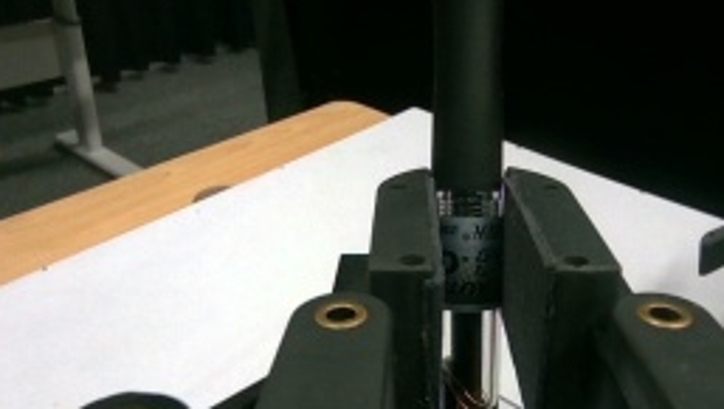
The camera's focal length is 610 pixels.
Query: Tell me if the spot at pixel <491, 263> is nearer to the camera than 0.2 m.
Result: yes
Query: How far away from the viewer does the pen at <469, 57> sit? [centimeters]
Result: roughly 9.4 cm
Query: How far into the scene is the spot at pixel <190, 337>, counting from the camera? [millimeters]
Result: roughly 351 mm
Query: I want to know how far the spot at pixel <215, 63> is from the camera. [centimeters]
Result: roughly 266.9 cm
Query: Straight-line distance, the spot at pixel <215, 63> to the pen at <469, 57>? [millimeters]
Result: roughly 2705 mm
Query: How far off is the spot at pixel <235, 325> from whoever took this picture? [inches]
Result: roughly 14.2 in
